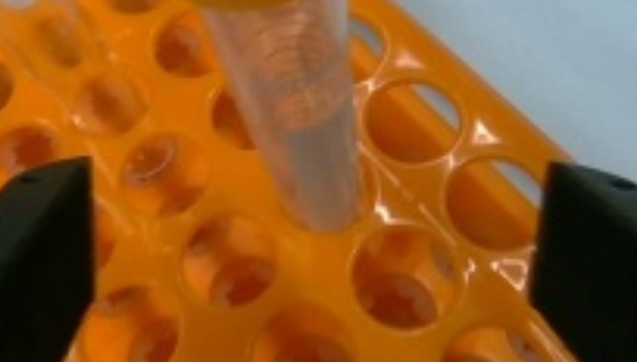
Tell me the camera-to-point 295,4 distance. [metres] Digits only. 0.063
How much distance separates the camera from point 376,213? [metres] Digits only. 0.128
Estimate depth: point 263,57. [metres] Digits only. 0.072
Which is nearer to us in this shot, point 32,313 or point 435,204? point 32,313
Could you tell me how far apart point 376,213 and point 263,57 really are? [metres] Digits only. 0.061
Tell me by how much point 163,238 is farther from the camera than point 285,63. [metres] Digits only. 0.053
